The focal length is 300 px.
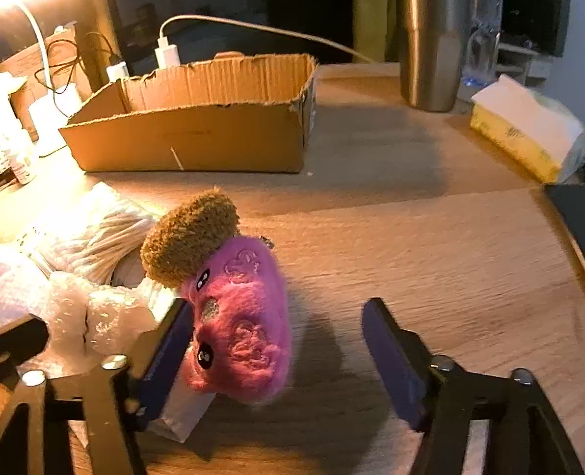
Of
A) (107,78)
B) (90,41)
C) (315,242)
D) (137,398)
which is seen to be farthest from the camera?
(107,78)

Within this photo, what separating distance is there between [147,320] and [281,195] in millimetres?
141

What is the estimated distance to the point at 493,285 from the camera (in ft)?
0.534

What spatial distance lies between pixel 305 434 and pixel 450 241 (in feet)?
0.498

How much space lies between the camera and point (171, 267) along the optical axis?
135mm

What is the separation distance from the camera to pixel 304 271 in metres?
0.185

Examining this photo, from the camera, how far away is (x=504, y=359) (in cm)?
13.1

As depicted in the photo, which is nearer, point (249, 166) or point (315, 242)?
point (315, 242)

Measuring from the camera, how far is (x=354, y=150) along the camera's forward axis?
0.265m

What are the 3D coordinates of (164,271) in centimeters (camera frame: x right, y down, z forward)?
(-6.1, 1.7, 13.6)

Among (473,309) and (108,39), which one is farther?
(108,39)

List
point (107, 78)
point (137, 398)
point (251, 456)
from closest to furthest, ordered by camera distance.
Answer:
point (137, 398) → point (251, 456) → point (107, 78)

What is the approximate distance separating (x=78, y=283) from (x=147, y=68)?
2.585ft

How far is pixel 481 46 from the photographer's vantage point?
32.0 centimetres

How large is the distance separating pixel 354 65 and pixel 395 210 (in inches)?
13.54

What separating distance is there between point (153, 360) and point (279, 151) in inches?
7.24

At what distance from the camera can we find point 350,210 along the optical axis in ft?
0.709

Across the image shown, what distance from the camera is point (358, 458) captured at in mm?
112

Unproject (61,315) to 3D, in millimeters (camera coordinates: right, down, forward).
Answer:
(-118, 42, 119)

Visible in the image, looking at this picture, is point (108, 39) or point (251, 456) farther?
point (108, 39)

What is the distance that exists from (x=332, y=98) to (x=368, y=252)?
237mm

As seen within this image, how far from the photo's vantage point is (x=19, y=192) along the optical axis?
279mm

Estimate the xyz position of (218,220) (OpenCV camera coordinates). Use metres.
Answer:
(-0.034, -0.008, 0.136)
